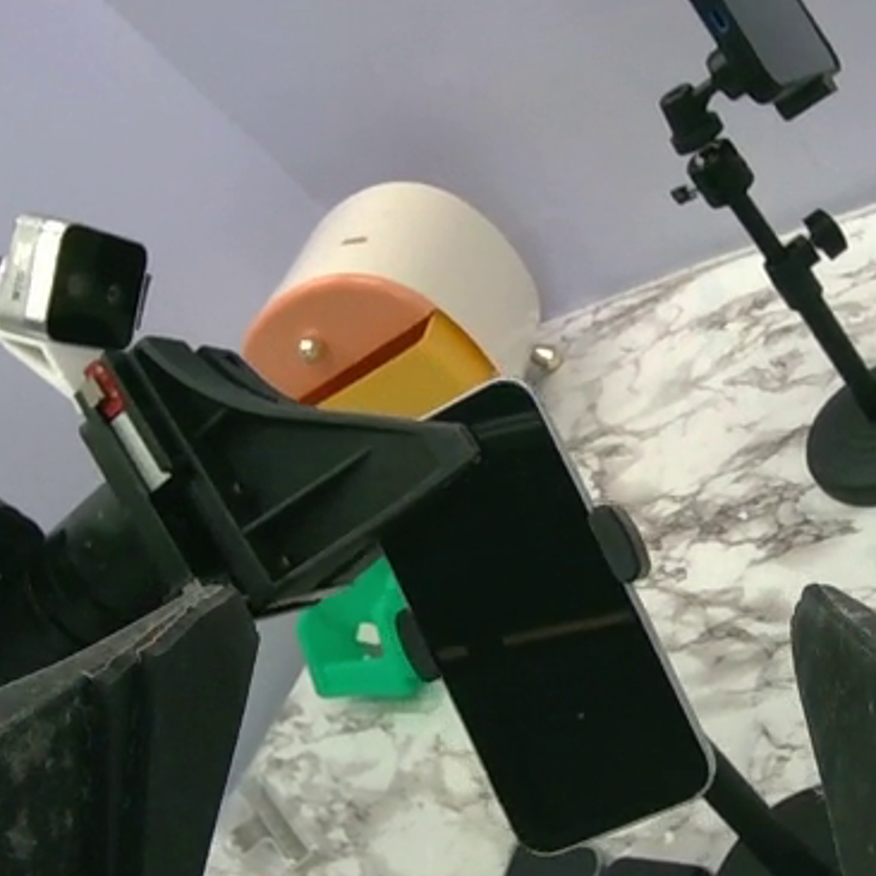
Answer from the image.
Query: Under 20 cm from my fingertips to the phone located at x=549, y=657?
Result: yes
